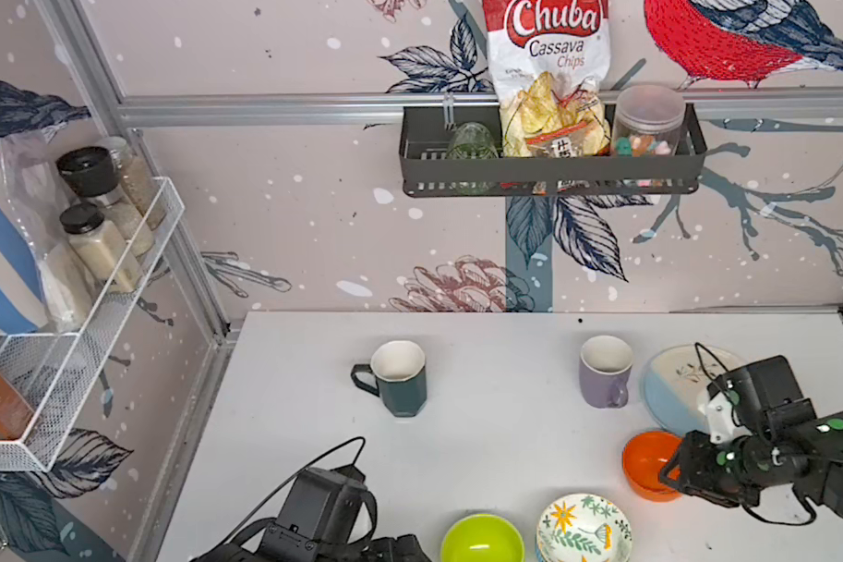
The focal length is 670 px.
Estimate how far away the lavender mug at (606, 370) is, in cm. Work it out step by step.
Real size ≈ 11.9 cm
Edges: (606, 333), (606, 407)
Size in the image = 407 − 333 = 74 px
Depth = focal length × real size / size in the image = 670 × 11.9 / 74 = 107.7 cm
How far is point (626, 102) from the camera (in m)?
0.850
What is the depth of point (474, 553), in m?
0.911
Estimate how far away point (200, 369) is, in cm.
122.7
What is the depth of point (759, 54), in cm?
92.8
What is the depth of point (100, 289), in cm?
76.3
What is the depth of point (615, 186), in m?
0.915
